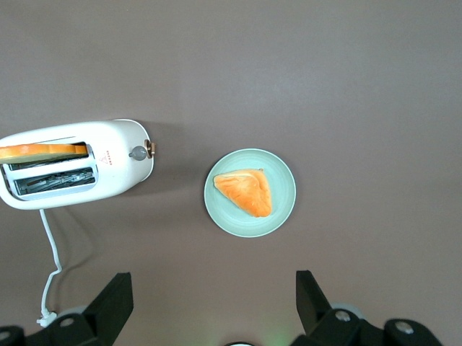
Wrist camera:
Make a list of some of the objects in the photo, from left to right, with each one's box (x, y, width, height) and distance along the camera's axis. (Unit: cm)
bread slice: [0, 143, 88, 21], 37.3 cm
white toaster: [0, 119, 154, 91], 44.5 cm
light green plate: [204, 148, 92, 89], 62.6 cm
bread slice: [214, 169, 58, 48], 58.5 cm

